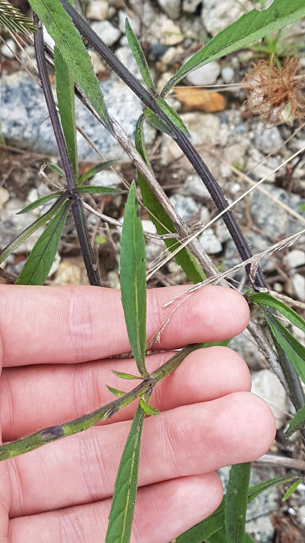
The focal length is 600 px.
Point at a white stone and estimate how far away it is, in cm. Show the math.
Position in the image: (271, 394)
Edge pixels: (259, 371), (285, 421)
Size in pixels = √((285 − 259)² + (421 − 371)²) = 56 px
Real size ≈ 2.1 cm
Depth = focal length × real size / size in pixels = 600 × 2.1 / 56 = 22.5 cm
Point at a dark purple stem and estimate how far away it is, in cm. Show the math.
Position in the image: (66, 161)
Edge pixels: (34, 16), (94, 285)
Size in pixels = √((94 − 34)² + (285 − 16)²) = 276 px
Real size ≈ 7.2 cm
Depth = focal length × real size / size in pixels = 600 × 7.2 / 276 = 15.7 cm
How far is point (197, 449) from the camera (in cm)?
15.9
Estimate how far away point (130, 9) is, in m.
0.24
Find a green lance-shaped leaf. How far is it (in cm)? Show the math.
Position in the image: (134, 278)
Edge pixels: (133, 181), (143, 376)
Size in pixels = √((143 − 133)² + (376 − 181)²) = 195 px
Real size ≈ 4.4 cm
Depth = focal length × real size / size in pixels = 600 × 4.4 / 195 = 13.5 cm
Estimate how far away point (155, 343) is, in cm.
17.3
